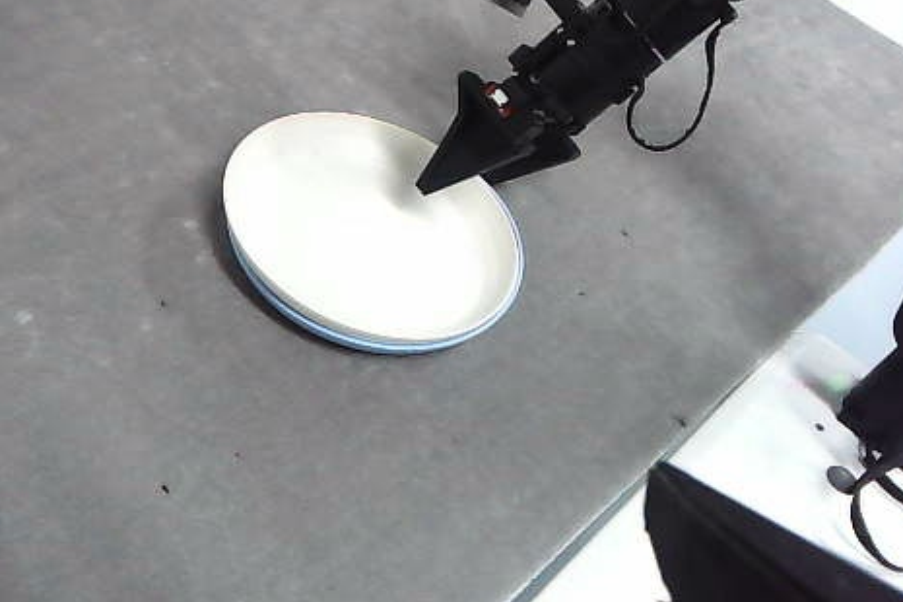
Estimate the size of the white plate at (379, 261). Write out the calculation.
True size ~ 20.4 cm
Edges: (226, 169), (515, 292)
Apparent size = sqrt((515 - 226)**2 + (292 - 169)**2) = 314 px
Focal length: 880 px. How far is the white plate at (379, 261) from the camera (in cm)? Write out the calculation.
Distance from the camera = focal length * true size / apparent size = 880 * 20.4 / 314 = 57.2 cm
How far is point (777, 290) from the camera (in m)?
0.653
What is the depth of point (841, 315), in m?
0.650
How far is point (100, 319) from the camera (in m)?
0.521
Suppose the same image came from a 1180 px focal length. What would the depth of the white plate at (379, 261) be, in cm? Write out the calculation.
Distance from the camera = focal length * true size / apparent size = 1180 * 20.4 / 314 = 76.7 cm
